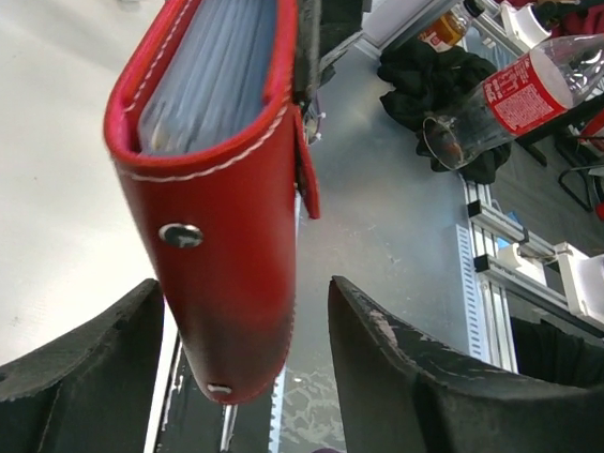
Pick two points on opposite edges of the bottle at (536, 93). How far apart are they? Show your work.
True span ≈ 10.1 cm
Opposite edges: (519, 58), (550, 119)
Span in the image = √((550 - 519)² + (119 - 58)²) = 68 px
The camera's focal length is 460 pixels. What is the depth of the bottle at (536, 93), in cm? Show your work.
Depth = focal length × true span / span in the image = 460 × 10.1 / 68 = 68.3 cm
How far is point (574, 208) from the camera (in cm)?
361.9
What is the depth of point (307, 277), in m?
0.575
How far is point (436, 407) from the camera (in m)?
0.060
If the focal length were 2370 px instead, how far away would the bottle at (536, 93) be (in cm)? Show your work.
Depth = focal length × true span / span in the image = 2370 × 10.1 / 68 = 352.0 cm
